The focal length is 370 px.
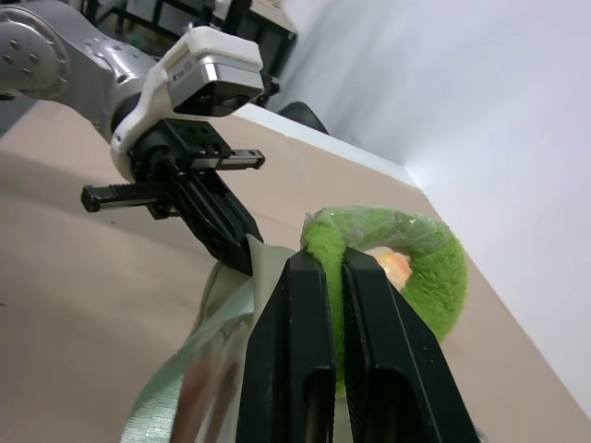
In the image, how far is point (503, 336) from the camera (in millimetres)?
547

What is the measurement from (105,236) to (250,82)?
226 millimetres

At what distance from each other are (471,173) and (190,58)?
72.1cm

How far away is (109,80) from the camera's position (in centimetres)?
22.6

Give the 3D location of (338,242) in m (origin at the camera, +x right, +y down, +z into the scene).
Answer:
(0.012, 0.005, 0.089)

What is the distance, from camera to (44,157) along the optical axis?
1.246 feet

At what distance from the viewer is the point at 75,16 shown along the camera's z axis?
237 mm

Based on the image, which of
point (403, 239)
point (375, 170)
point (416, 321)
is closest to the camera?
point (416, 321)

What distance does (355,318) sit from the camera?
68 millimetres

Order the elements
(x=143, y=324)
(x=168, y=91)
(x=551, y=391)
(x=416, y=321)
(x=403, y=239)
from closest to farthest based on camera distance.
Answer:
(x=416, y=321) → (x=403, y=239) → (x=168, y=91) → (x=143, y=324) → (x=551, y=391)

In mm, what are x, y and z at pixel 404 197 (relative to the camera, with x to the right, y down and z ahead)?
(250, -52, 807)

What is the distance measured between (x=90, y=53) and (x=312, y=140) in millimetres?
621

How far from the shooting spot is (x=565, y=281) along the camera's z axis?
21.78 inches

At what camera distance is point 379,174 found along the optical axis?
84.9 cm

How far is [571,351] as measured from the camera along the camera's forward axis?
52.4cm

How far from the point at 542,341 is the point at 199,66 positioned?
637 mm

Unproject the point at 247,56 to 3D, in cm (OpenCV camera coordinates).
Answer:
(-2.3, -8.5, 18.9)

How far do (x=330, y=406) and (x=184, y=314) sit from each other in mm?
272

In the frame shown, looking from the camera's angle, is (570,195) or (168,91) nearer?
(168,91)

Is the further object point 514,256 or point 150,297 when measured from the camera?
point 514,256

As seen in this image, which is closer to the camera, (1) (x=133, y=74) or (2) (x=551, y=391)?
(1) (x=133, y=74)

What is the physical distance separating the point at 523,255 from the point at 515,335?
142 millimetres

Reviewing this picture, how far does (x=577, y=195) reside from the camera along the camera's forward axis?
1.866 ft
